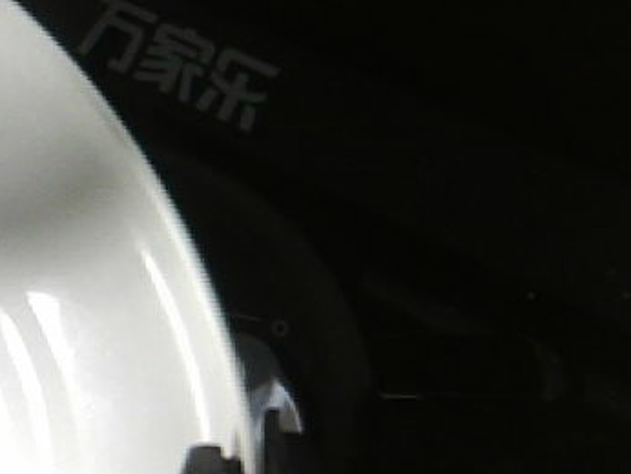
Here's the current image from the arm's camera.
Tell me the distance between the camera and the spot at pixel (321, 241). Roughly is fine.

Approximately 18 centimetres

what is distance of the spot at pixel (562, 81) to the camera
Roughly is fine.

Approximately 18 centimetres

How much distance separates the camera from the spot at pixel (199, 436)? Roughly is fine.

Approximately 13 centimetres

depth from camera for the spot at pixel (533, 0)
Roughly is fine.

Approximately 18 centimetres

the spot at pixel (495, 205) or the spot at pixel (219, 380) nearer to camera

The spot at pixel (219, 380)

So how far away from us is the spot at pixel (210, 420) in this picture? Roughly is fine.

Approximately 13 centimetres

